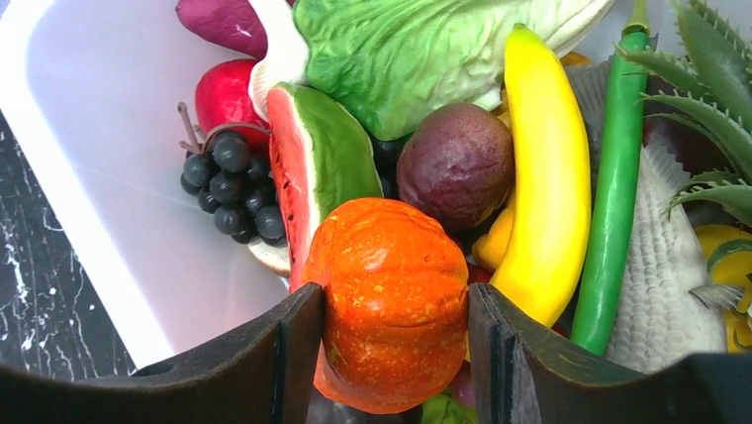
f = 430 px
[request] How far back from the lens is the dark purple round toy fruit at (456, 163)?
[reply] 18.4 centimetres
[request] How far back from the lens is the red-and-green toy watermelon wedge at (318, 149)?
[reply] 19.5 centimetres
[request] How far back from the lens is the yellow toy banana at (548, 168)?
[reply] 17.6 centimetres
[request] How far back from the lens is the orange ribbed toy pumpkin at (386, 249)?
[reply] 13.4 centimetres
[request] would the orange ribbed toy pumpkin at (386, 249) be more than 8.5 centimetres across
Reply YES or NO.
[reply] NO
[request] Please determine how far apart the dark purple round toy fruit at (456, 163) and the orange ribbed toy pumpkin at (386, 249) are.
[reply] 6.7 centimetres
